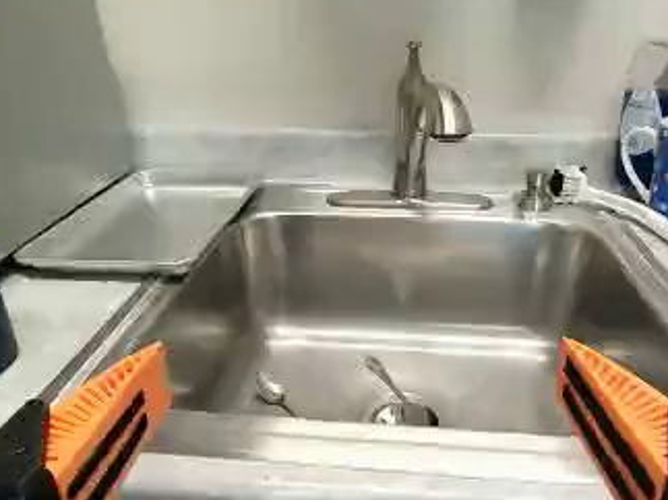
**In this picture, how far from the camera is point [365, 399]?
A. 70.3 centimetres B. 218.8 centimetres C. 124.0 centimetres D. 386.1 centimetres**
A.

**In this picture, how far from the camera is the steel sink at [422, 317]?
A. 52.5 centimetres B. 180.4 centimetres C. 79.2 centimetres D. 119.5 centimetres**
C.

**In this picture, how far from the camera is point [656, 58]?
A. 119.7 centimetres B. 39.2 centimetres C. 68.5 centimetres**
C.

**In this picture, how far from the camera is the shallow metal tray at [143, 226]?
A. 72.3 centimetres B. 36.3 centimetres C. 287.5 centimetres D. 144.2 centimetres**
A.

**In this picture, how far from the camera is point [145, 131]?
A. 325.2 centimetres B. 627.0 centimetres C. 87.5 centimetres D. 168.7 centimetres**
C.

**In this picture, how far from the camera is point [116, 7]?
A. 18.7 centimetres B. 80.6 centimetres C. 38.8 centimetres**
B.

